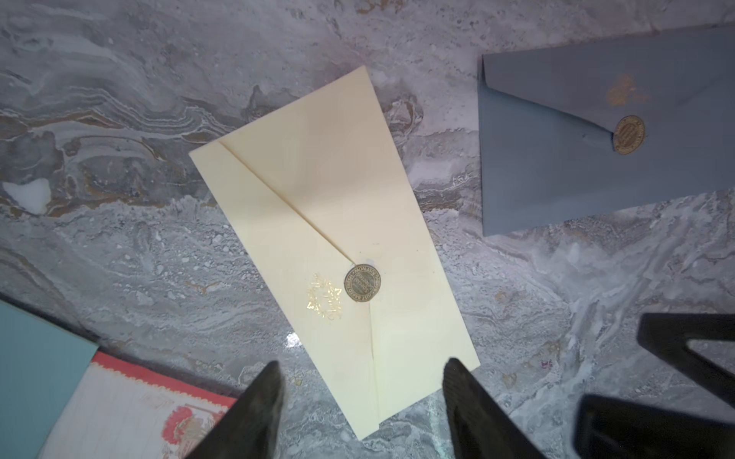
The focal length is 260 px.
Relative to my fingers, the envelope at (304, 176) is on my left.
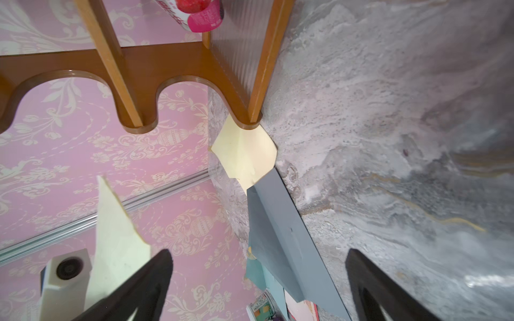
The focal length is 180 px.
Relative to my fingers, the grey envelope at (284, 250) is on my right.
